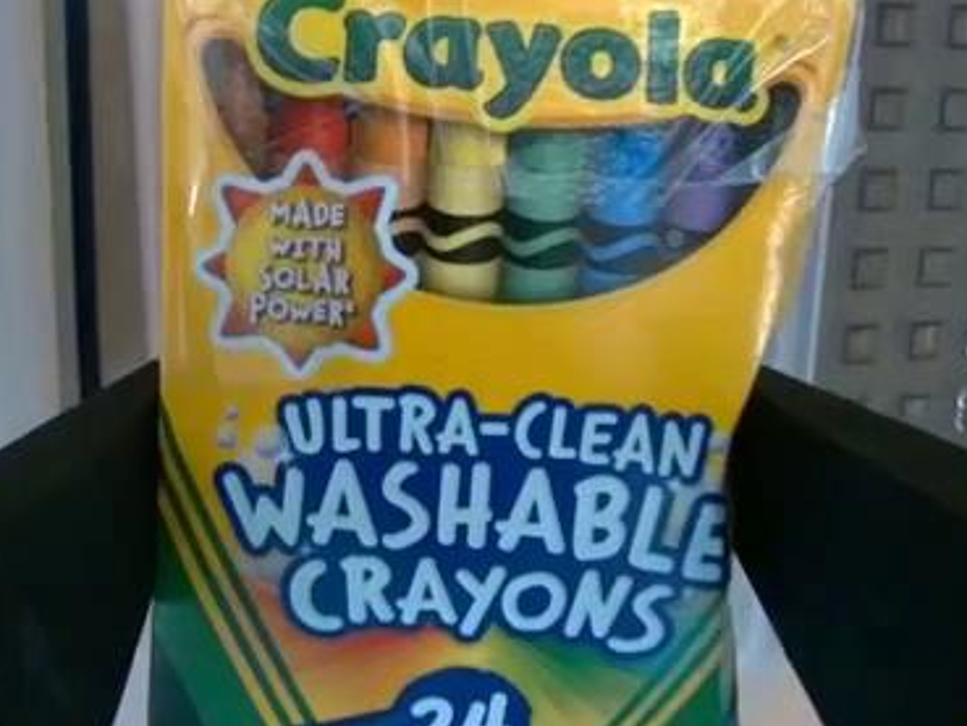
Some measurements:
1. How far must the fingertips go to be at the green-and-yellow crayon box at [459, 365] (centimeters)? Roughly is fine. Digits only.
3
